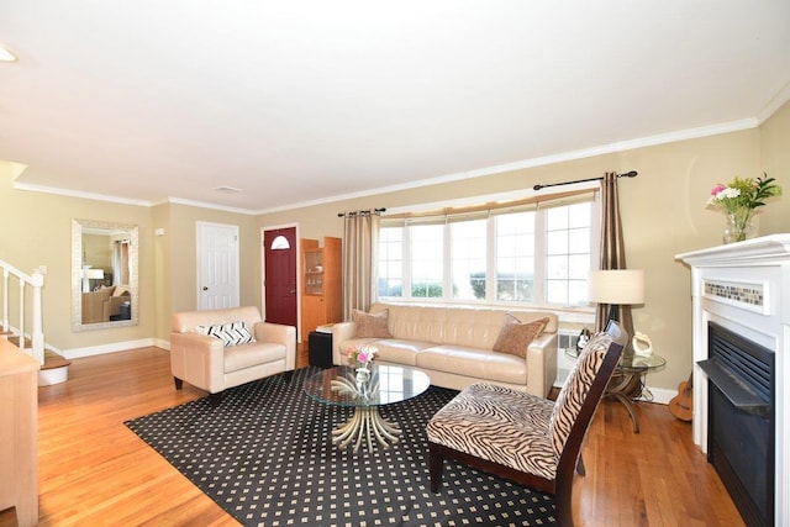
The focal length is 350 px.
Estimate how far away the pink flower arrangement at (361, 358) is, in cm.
268.6
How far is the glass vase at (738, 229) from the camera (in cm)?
215.2
